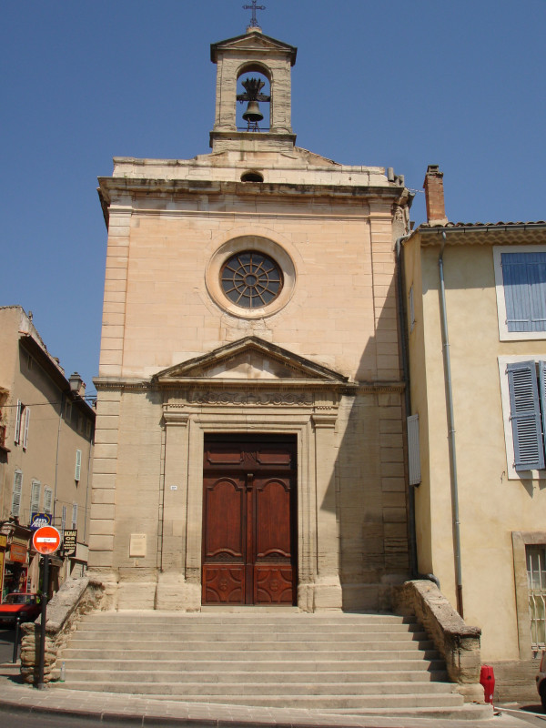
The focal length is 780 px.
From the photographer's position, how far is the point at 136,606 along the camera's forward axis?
13453mm

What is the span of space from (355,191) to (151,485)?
282 inches

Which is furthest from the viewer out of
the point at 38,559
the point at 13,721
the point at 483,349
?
the point at 38,559

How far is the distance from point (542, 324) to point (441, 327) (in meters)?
1.71

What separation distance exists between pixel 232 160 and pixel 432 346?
608cm

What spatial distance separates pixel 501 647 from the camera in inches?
468

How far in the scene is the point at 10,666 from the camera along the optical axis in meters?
11.7

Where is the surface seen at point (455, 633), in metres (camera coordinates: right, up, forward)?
(2.48, -3.67, 10.57)

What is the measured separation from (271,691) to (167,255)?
8621 millimetres

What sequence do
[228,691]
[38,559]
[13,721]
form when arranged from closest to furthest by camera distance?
[13,721], [228,691], [38,559]

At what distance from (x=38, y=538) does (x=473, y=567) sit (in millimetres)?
6628

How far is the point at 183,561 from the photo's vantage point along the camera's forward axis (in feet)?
45.0

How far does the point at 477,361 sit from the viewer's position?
1316cm

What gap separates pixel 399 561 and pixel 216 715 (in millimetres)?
5752

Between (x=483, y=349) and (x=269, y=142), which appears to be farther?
(x=269, y=142)

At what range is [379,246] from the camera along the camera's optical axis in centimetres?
1579

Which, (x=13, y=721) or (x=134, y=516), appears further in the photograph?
(x=134, y=516)

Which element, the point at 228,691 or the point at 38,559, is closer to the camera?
the point at 228,691

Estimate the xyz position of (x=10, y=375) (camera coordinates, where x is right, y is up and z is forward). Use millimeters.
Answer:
(-8349, -362, 24719)

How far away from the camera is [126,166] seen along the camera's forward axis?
15.9 metres

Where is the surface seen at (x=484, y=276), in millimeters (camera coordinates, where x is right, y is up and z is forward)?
(3713, 1541, 13641)

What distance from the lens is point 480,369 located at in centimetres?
1312

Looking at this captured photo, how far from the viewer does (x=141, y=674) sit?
10.4 meters
